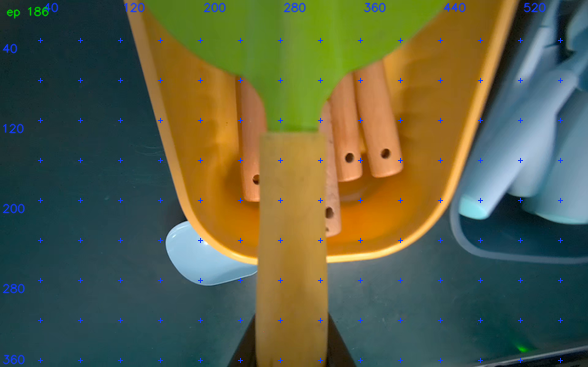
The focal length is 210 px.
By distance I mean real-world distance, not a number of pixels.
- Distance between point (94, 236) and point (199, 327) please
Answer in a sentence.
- Point (199, 327) lies at a distance from point (94, 236) of about 0.159m.
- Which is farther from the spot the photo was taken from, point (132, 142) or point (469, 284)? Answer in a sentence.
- From the camera's viewpoint, the farther of point (132, 142) and point (469, 284) is point (469, 284).
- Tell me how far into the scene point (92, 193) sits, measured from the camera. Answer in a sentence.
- The photo places point (92, 193) at a depth of 0.188m.
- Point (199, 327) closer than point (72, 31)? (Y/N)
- N
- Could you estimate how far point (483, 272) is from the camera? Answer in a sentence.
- Along the camera's viewing axis, point (483, 272) is 0.253m out.
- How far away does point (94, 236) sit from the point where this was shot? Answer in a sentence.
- The camera sees point (94, 236) at a depth of 0.206m.
